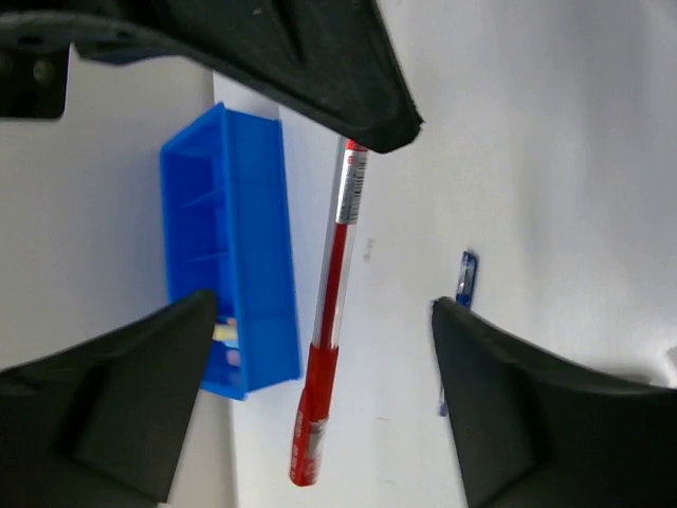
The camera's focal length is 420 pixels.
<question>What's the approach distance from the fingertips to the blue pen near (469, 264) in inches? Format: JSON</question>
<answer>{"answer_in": 5.4}</answer>
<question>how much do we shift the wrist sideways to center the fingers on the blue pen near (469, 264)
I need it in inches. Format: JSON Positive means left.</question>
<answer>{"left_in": -4.5}</answer>
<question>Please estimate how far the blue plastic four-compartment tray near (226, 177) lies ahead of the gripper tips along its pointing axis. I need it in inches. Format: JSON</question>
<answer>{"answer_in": 11.4}</answer>
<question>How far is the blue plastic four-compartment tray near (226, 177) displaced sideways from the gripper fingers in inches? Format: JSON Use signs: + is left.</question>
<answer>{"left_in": 4.9}</answer>
